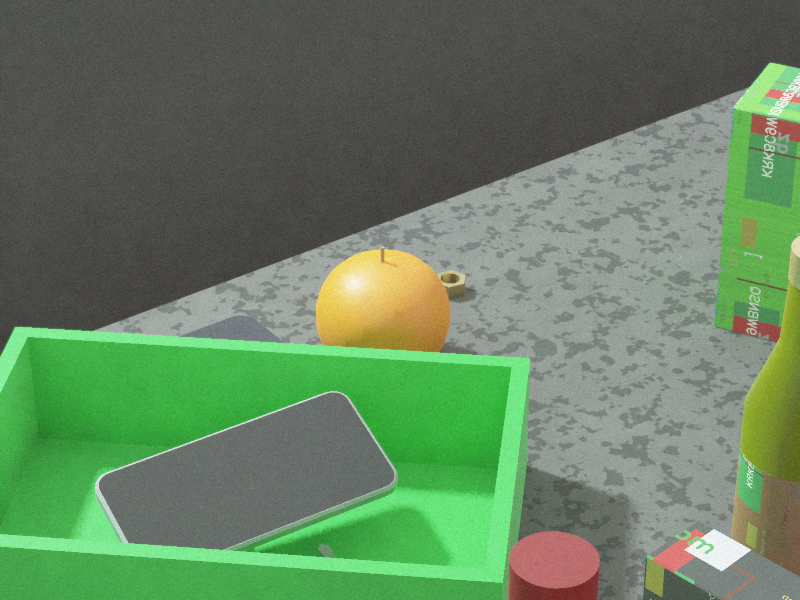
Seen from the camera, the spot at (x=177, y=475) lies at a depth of 1.17 meters.
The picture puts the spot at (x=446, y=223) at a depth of 1.51 meters.
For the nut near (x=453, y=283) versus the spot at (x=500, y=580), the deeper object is the nut near (x=453, y=283).
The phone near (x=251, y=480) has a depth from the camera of 1.17 meters.
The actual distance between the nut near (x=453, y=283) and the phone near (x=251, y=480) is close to 0.30 meters.
